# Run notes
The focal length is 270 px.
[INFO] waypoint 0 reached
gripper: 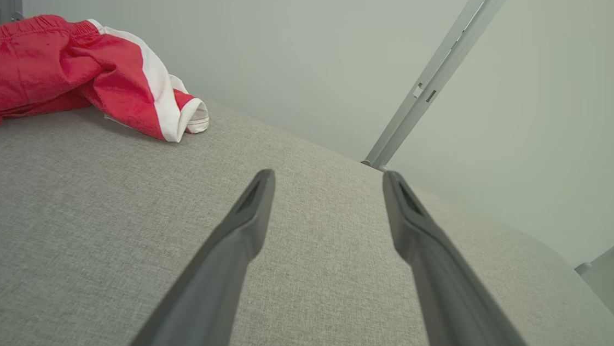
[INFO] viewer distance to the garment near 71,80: 23.4 cm
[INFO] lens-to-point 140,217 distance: 22.3 cm
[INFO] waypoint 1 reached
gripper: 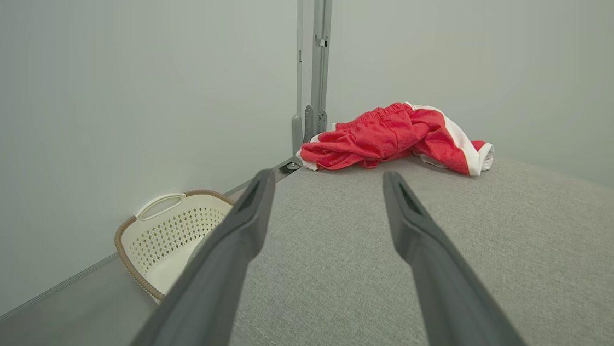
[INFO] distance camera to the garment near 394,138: 37.5 cm
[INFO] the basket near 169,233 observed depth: 70.0 cm
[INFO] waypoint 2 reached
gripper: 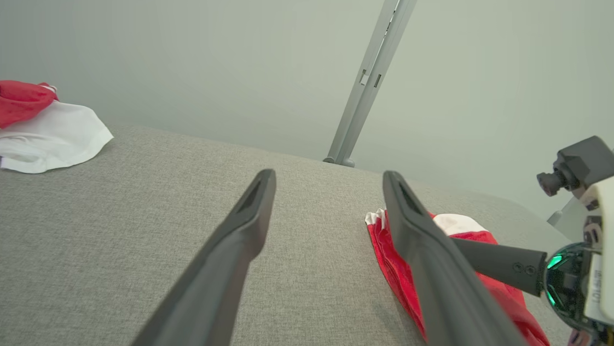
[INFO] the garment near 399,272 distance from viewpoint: 25.9 cm
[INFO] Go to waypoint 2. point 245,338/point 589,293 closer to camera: point 589,293
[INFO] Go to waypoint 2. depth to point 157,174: 30.3 cm
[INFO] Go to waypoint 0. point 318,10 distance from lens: 58.6 cm
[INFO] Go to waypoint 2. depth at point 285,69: 64.0 cm
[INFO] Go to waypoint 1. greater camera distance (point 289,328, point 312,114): point 312,114
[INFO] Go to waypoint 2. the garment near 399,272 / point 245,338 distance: 15.2 cm
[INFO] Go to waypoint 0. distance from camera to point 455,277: 6.3 cm
